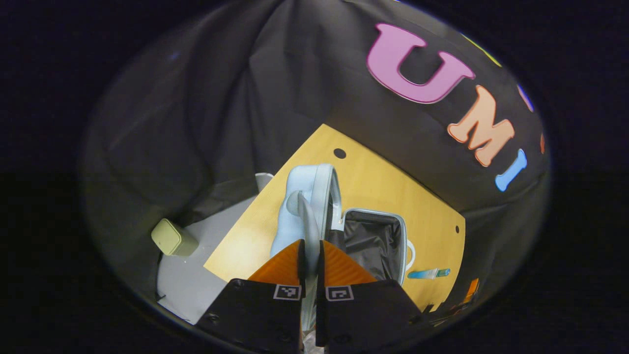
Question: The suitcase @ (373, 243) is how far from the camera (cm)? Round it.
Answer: ~43 cm

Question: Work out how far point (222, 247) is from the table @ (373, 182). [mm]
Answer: ~568 mm

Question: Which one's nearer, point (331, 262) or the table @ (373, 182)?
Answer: Point (331, 262)

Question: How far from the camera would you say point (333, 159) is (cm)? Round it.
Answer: ~59 cm

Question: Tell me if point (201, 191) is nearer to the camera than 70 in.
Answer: Yep

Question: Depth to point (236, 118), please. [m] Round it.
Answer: ~0.63 m

